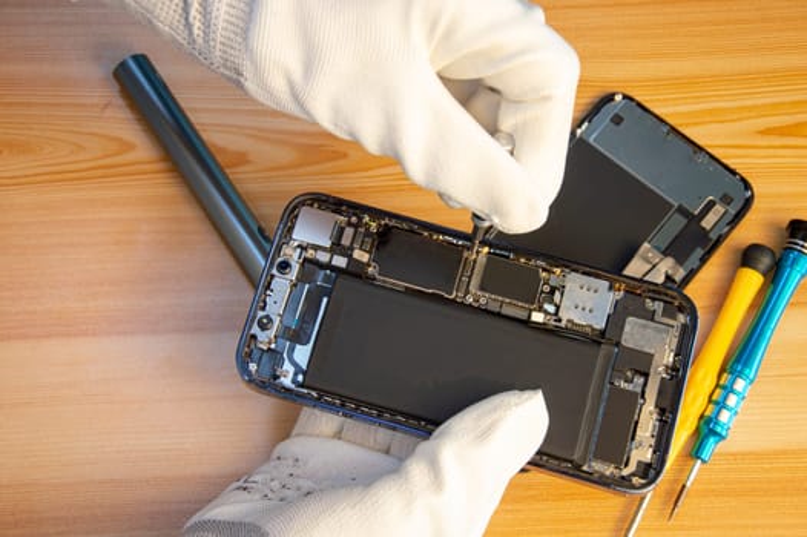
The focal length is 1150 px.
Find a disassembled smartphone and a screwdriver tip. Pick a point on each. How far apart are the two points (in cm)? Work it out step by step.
Disassembled smartphone: at (467, 338), depth ≈ 37.9 cm
Screwdriver tip: at (685, 488), depth ≈ 39.9 cm
Offset in the image plane ≈ 9.4 cm
Depth offset = 39.9 − 37.9 = 2.0 cm
Distance = √(offset in the image plane² + depth offset²) = √(9.4² + 2.0²) = 9.6 cm
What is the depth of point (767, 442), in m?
0.404
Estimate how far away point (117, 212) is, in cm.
41.7
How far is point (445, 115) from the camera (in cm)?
33.1
